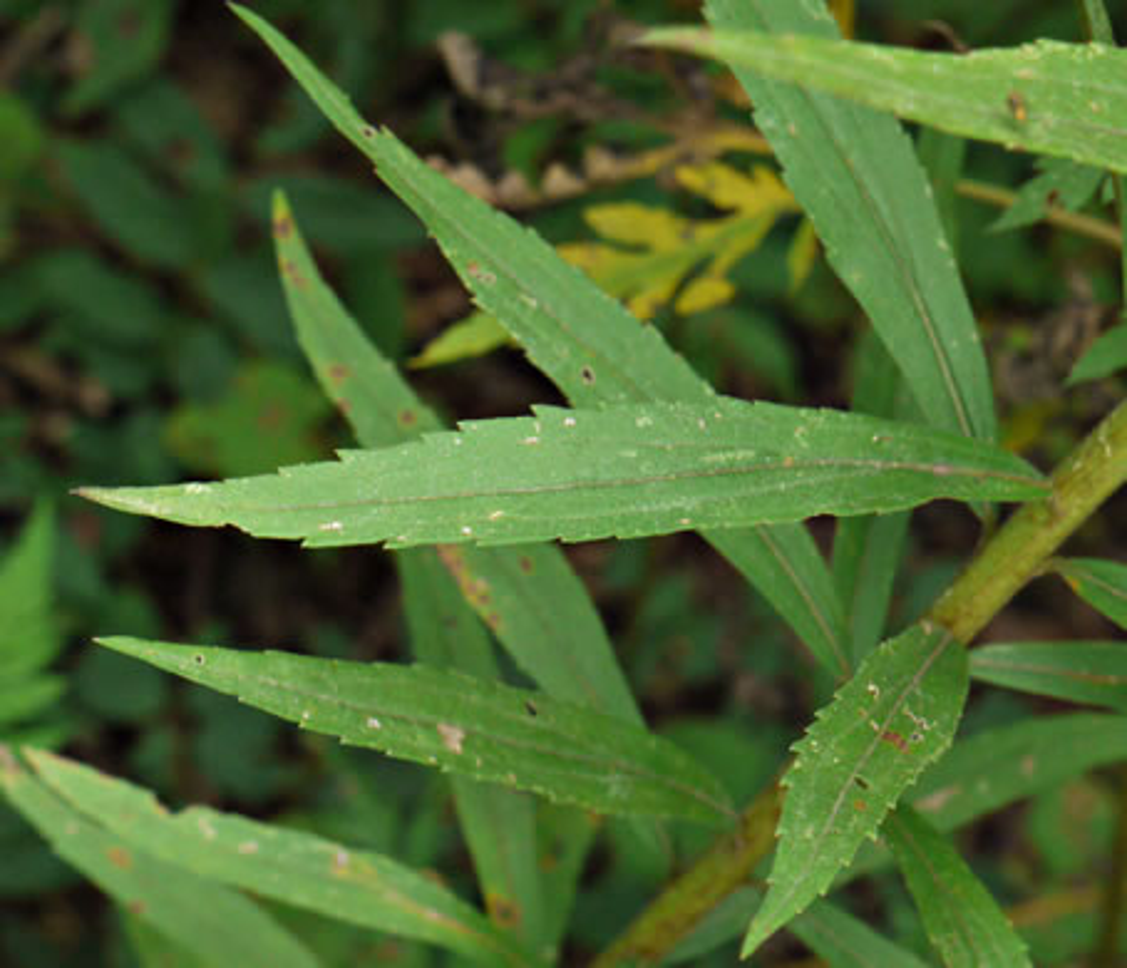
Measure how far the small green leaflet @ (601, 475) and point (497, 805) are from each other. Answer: ~0.092 m
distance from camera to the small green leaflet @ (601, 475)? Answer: ~0.203 m
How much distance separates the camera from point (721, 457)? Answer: ~0.207 m
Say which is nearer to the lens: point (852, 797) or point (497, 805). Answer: Point (852, 797)
